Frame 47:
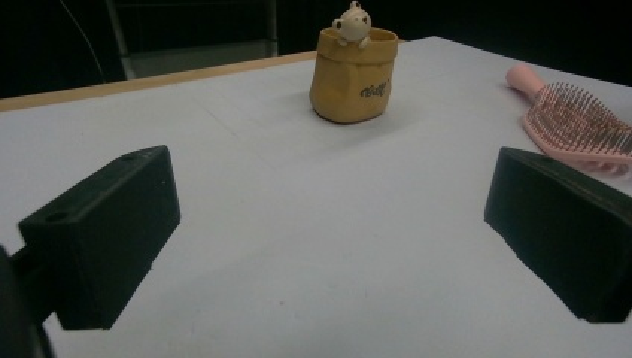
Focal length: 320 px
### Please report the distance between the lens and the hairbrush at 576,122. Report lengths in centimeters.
30.8

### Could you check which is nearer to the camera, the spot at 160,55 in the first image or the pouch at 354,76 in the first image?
pouch at 354,76 in the first image

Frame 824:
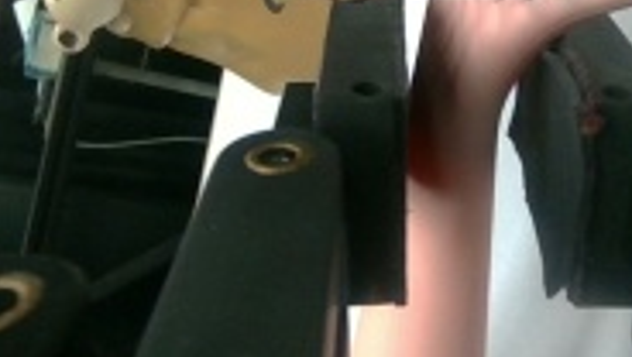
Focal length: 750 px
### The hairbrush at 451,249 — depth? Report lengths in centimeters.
10.3

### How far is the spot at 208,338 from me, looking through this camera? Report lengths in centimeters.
6.0

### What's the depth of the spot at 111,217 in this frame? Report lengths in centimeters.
162.6

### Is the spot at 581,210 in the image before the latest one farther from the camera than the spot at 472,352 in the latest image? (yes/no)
no

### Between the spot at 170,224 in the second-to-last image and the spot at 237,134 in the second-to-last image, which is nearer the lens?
spot at 170,224 in the second-to-last image

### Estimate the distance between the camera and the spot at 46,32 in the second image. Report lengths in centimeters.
128.5

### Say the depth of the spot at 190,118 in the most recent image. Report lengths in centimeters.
172.7

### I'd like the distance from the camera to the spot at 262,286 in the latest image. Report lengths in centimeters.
6.4

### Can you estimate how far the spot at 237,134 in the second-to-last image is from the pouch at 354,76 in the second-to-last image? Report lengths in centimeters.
11.8

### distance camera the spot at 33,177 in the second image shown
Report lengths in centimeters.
162.6

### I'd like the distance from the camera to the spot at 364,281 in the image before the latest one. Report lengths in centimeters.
17.3

